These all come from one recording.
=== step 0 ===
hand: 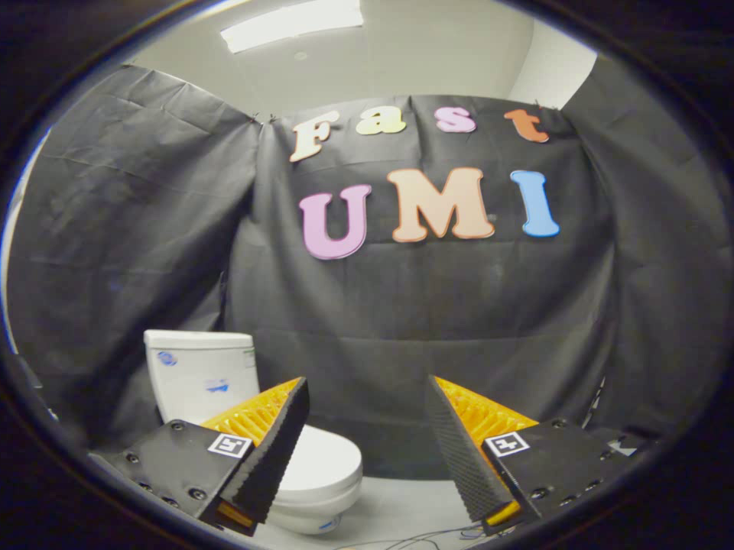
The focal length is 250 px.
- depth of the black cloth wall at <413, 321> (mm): 748
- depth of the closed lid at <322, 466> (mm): 368
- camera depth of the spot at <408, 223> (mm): 782
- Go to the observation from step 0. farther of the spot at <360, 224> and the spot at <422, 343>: spot at <360, 224>
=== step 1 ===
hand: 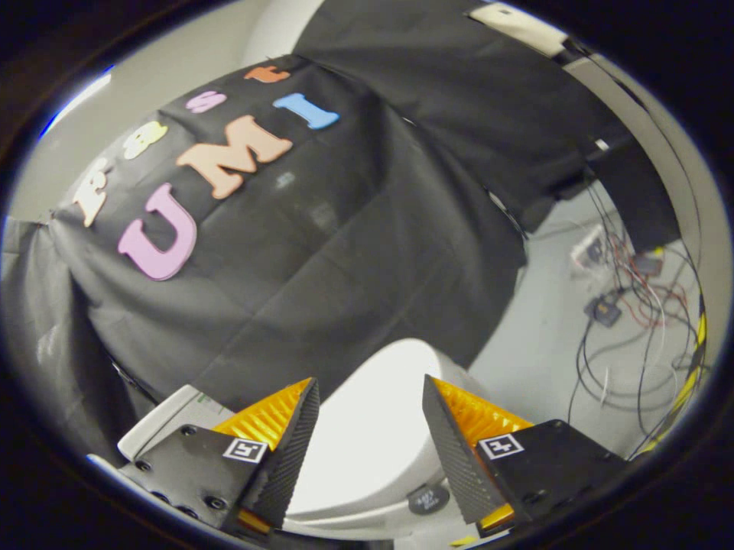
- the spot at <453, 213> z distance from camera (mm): 833
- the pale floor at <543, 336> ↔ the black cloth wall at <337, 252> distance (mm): 659
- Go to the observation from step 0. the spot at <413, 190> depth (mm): 790
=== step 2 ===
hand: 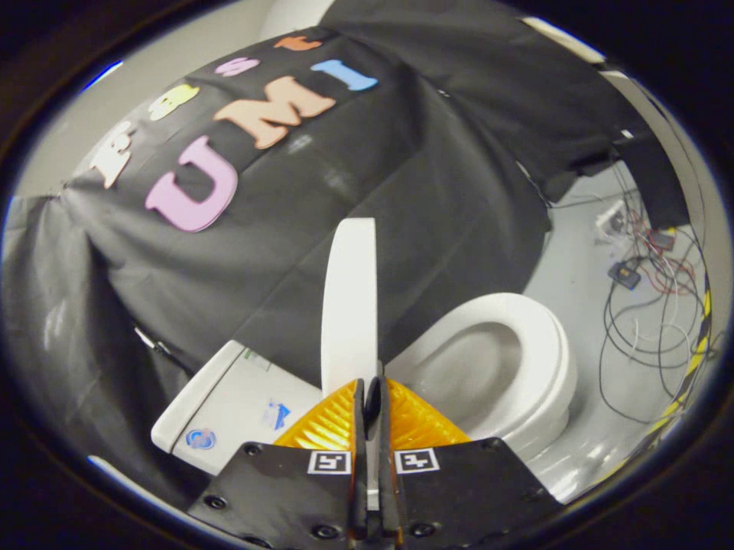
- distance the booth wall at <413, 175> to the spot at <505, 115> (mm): 578
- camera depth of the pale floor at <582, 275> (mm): 565
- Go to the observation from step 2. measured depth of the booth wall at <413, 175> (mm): 746
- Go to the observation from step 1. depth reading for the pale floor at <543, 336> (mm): 549
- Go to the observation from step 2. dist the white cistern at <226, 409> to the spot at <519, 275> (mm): 1008
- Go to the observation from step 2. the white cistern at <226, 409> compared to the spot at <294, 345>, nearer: white cistern at <226, 409>
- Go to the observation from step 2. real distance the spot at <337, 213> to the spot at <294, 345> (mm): 454
